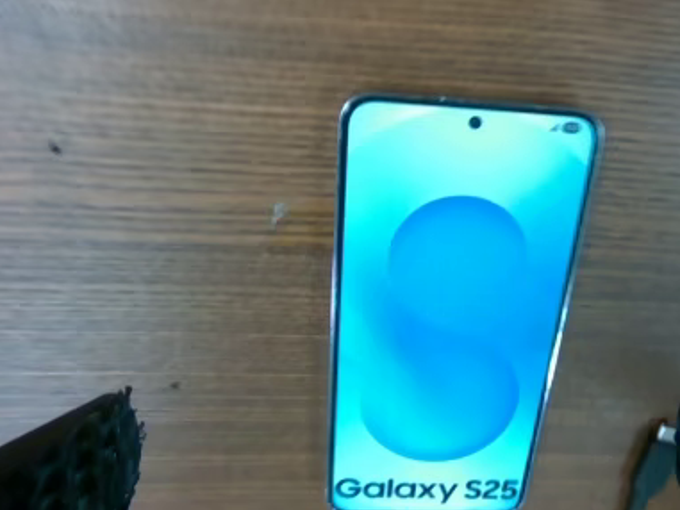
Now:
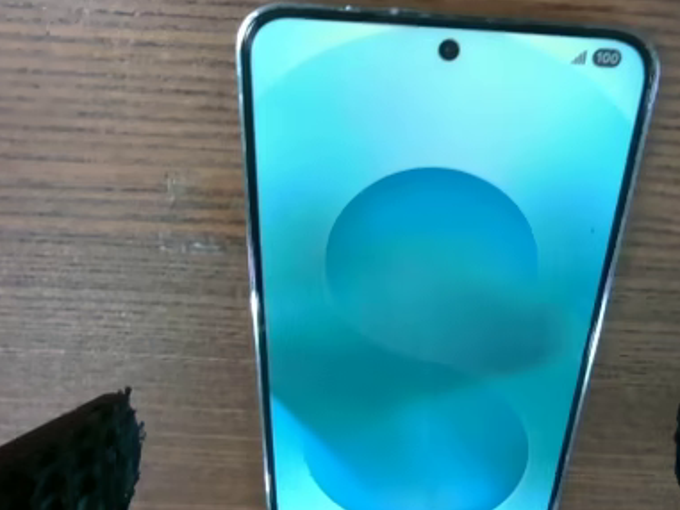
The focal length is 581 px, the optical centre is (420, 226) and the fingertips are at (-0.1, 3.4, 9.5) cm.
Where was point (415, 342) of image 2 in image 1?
[445, 317]
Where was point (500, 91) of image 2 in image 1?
[506, 148]
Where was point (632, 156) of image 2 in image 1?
[587, 189]
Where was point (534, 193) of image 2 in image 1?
[526, 212]
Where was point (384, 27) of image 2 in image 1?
[435, 108]
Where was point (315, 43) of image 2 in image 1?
[391, 117]
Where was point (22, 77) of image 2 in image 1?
[180, 136]
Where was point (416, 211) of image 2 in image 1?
[450, 224]
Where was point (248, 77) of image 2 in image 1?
[345, 138]
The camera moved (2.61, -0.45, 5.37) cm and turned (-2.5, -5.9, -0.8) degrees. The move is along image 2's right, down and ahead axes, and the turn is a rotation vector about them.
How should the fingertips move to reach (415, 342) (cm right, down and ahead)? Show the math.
In image 1: (445, 317)
Lens distortion: small
Without the rotation = (445, 317) rotated by (2.5, 5.9, 0.8) degrees = (504, 293)
Parallax in x = 504 − 415 = 89 px
Pixels from centre = 504 − 420 = 84 px
Depth = (focal length × move right − pixels from centre × move ahead) / parallax = (581 × 2.61 − 84 × 5.37) / 89 = (1516.41 − 451.08) / 89 = 1065.33 / 89 = 12.0 cm
Right of the camera = (x − centre x) × depth / focal length = (415 − 420) × 12.0 / 581 = -0.1 cm
Down from the camera = (y − centre y) × depth / focal length = (342 − 226) × 12.0 / 581 = 2.4 cm
Offset = (right, down, depth) − fingertips = (-0.1, 2.4, 12.0) − (-0.1, 3.4, 9.5) = (0.0, -1.0, 2.5) cm
Between the fingers? no
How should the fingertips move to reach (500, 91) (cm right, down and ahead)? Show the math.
In image 1: (506, 148)
Lens distortion: small
Without the rotation = (506, 148) rotated by (2.5, 5.9, 0.8) degrees = (570, 122)
Parallax in x = 570 − 500 = 70 px
Pixels from centre = 570 − 420 = 150 px
Depth = (focal length × move right − pixels from centre × move ahead) / parallax = (581 × 2.61 − 150 × 5.37) / 70 = (1516.41 − 805.5) / 70 = 710.91 / 70 = 10.2 cm
Right of the camera = (x − centre x) × depth / focal length = (500 − 420) × 10.2 / 581 = 1.4 cm
Down from the camera = (y − centre y) × depth / focal length = (91 − 226) × 10.2 / 581 = -2.4 cm
Offset = (right, down, depth) − fingertips = (1.4, -2.4, 10.2) − (-0.1, 3.4, 9.5) = (1.5, -5.8, 0.7) cm
Between the fingers? no
